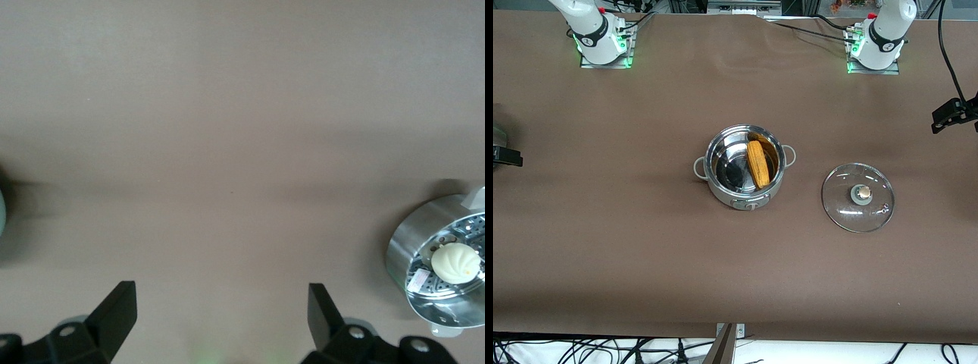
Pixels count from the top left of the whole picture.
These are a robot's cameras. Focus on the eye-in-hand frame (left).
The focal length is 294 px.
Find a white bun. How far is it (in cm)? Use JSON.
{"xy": [455, 261], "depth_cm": 53.4}
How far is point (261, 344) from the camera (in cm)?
65.9
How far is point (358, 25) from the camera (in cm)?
44.2
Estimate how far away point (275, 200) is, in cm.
53.8
